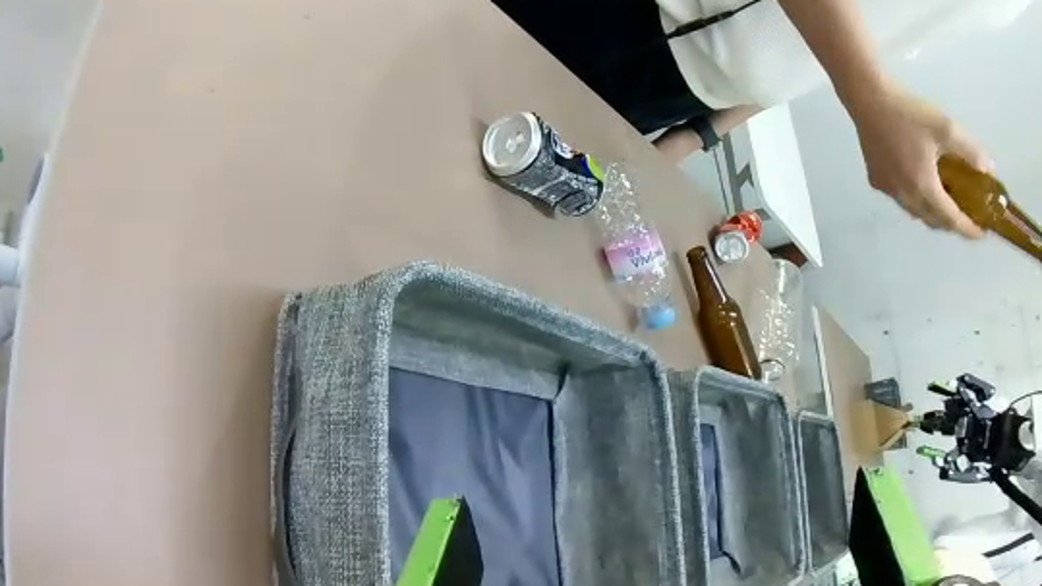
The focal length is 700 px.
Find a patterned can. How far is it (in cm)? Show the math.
Pixel: (526, 151)
Edge pixels: (521, 192), (562, 140)
Size in pixels = sqrt((562 - 521)^2 + (192 - 140)^2) = 66 px
Physical size: about 5.1 cm
Distance from the camera = focal length * physical size / size in pixels = 700 * 5.1 / 66 = 54.1 cm
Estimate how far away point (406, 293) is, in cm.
33.2
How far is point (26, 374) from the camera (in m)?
0.21
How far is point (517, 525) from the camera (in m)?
0.46
